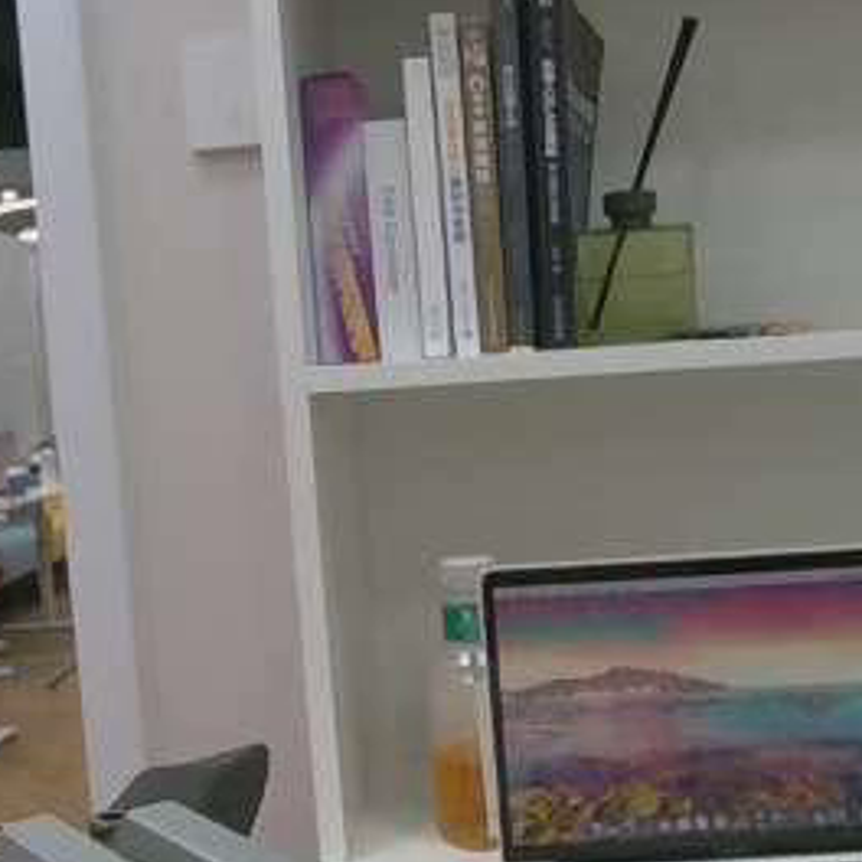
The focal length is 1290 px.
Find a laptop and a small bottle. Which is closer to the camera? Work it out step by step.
Laptop: at (690, 710), depth ≈ 81.1 cm
Small bottle: at (458, 667), depth ≈ 90.3 cm
Compare the depths: 81.1 < 90.3
Closer: laptop
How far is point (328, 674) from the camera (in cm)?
88.0
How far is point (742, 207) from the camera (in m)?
1.087
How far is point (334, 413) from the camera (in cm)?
97.0
